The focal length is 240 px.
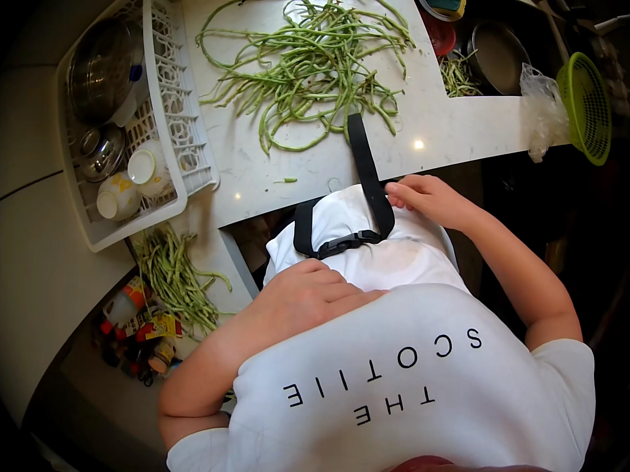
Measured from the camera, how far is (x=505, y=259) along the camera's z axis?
25.4cm

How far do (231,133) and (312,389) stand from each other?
1.498 ft

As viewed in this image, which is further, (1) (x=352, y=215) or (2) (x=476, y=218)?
(1) (x=352, y=215)

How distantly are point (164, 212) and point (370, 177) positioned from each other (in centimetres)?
34.1

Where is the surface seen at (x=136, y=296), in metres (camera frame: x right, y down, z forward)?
(-0.486, 0.164, 0.508)

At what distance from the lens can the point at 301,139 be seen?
0.437 m

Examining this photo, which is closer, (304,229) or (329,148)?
(304,229)

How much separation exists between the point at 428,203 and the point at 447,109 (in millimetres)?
275

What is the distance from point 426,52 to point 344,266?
460 mm

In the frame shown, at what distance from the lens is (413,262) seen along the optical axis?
10.66 inches

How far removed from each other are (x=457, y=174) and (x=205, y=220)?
1214 mm

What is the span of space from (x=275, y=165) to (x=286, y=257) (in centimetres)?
19.4

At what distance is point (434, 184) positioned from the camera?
29.5cm

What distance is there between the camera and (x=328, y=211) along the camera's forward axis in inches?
15.02

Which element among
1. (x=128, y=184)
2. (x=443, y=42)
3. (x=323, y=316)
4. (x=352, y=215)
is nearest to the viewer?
(x=323, y=316)

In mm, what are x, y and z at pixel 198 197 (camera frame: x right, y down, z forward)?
(-258, -84, 486)

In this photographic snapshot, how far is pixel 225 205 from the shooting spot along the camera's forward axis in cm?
49.4

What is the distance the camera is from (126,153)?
40.7 centimetres

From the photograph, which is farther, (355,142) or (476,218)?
(355,142)

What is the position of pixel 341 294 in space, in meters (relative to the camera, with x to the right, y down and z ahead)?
(0.023, 0.053, 0.214)

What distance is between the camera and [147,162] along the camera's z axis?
12.86 inches

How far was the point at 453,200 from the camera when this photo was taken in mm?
278

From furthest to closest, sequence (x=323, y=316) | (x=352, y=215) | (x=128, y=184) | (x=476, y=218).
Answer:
1. (x=128, y=184)
2. (x=352, y=215)
3. (x=476, y=218)
4. (x=323, y=316)
